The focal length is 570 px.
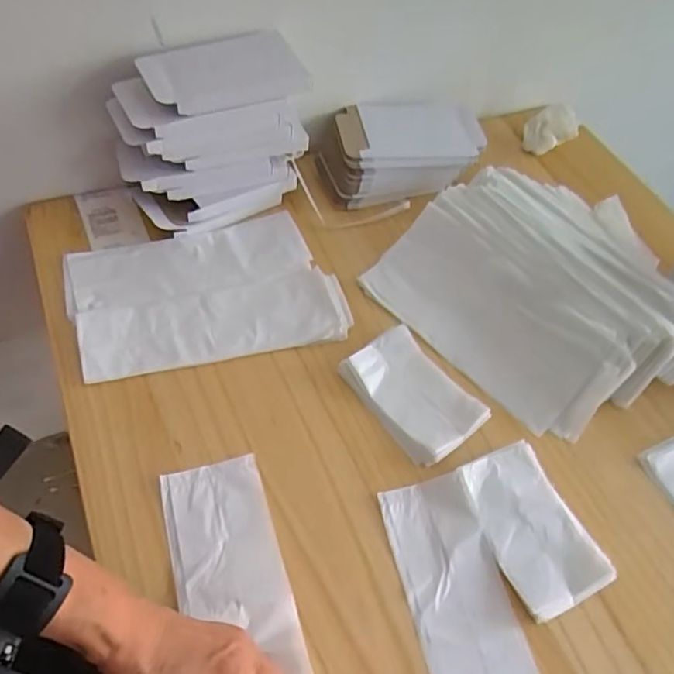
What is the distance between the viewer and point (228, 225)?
0.638 meters

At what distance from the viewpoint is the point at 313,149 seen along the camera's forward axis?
68.8 cm

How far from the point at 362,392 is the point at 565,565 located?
0.221 metres

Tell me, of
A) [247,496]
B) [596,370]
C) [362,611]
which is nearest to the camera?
[362,611]

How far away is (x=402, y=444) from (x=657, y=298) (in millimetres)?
289

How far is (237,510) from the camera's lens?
0.471 meters

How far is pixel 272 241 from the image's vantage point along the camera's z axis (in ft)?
2.058

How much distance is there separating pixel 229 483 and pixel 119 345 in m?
0.173

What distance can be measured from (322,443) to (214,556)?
0.432 feet

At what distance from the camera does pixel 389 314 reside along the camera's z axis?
23.39 inches

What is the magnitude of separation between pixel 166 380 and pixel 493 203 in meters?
0.392

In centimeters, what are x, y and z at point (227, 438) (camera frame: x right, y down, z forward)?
(-9.7, 8.9, 50.5)

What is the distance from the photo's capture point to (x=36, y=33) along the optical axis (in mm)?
520

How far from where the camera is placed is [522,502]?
0.486m

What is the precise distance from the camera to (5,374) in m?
0.822

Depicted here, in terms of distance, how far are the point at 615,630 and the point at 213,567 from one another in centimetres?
31.8

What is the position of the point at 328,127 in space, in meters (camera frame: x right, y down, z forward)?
(-0.011, -0.251, 0.685)

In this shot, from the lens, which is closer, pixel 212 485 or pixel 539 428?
pixel 212 485

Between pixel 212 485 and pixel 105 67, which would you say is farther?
pixel 105 67

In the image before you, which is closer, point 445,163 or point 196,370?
point 196,370

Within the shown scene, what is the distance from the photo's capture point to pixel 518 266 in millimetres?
597

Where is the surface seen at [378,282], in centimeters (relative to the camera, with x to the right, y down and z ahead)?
(4.5, -5.9, 61.5)

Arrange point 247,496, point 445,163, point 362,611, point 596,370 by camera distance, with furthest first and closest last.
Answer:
point 445,163 > point 596,370 > point 247,496 > point 362,611
